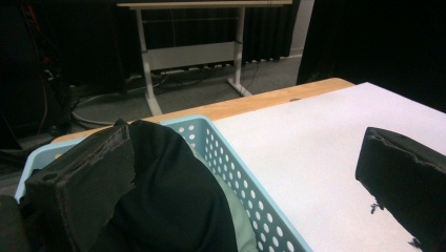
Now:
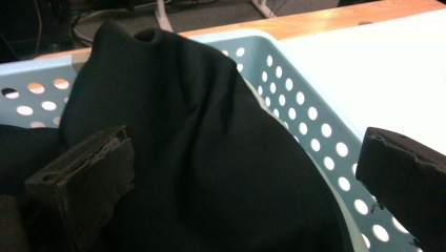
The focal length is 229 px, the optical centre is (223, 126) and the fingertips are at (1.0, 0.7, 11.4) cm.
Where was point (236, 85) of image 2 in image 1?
[180, 146]
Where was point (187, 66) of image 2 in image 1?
[155, 137]
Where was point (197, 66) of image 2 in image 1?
[160, 136]
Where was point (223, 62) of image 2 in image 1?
[173, 135]
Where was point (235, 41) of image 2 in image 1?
[186, 122]
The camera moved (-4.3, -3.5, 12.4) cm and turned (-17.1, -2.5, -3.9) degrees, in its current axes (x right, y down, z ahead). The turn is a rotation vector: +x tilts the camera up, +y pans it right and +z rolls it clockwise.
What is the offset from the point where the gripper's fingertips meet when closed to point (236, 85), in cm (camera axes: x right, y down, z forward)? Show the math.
In image 1: (180, 146)
Lens distortion: small
Corrected for the turn = (180, 146) rotated by (17.1, 2.5, 3.9) degrees = (191, 74)
Parallax in x = 191 - 236 = -45 px
Pixels from centre = 191 - 223 = -32 px
Depth = (focal length * move right - pixels from centre * move ahead) / parallax = (229 * (-4.3) - (-32) * 12.4) / (-45) = (-984.7 - (-396.8)) / (-45) = -587.9 / (-45) = 13.1 cm
Right of the camera = (x - centre x) * depth / focal length = (236 - 223) * 13.1 / 229 = 0.7 cm
Down from the camera = (y - centre y) * depth / focal length = (85 - 126) * 13.1 / 229 = -2.3 cm
From the fingertips = (right, down, depth) - fingertips = (0.7, -2.3, 13.1) - (1.0, 0.7, 11.4) = (-0.3, -3.0, 1.7) cm
Is that point where the fingertips would close? no
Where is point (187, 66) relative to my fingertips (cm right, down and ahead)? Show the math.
In image 1: (155, 137)
Lens distortion: small
Corrected for the turn = (155, 137) rotated by (17.1, 2.5, 3.9) degrees = (165, 63)
Parallax in x = 165 - 187 = -22 px
Pixels from centre = 165 - 223 = -58 px
Depth = (focal length * move right - pixels from centre * move ahead) / parallax = (229 * (-4.3) - (-58) * 12.4) / (-22) = (-984.7 - (-719.2)) / (-22) = -265.5 / (-22) = 12.1 cm
Right of the camera = (x - centre x) * depth / focal length = (187 - 223) * 12.1 / 229 = -1.9 cm
Down from the camera = (y - centre y) * depth / focal length = (66 - 126) * 12.1 / 229 = -3.2 cm
From the fingertips = (right, down, depth) - fingertips = (-1.9, -3.2, 12.1) - (1.0, 0.7, 11.4) = (-2.9, -3.9, 0.7) cm
Is that point where the fingertips would close? no
